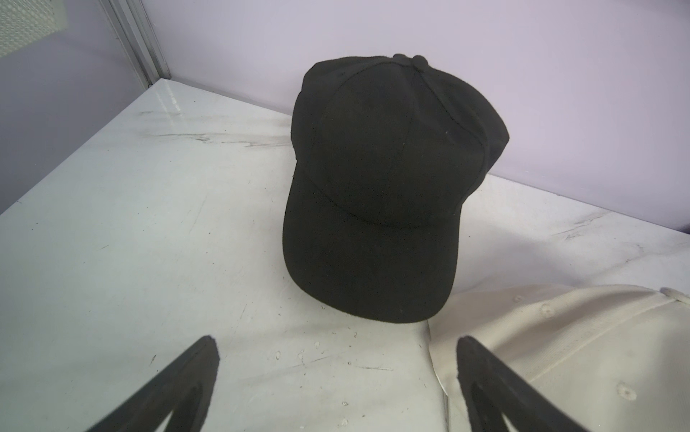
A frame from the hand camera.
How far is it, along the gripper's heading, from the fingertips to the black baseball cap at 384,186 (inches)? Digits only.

5.1

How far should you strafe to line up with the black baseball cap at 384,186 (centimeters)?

3.8 right

